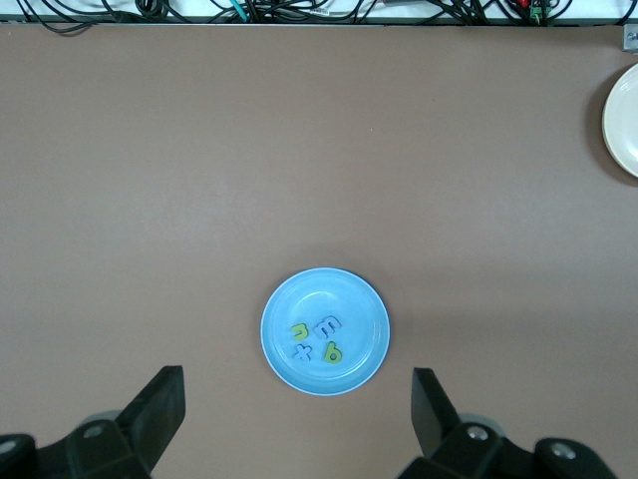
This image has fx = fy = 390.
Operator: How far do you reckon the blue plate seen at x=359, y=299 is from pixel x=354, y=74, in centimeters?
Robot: 36.2 cm
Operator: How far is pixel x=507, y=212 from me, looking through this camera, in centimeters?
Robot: 62.0 cm
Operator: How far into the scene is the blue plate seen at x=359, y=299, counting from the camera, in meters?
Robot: 0.615 m
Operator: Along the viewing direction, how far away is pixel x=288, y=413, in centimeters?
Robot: 62.3 cm
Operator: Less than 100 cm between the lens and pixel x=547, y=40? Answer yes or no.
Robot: yes
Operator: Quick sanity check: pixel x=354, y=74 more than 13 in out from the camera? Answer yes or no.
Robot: yes
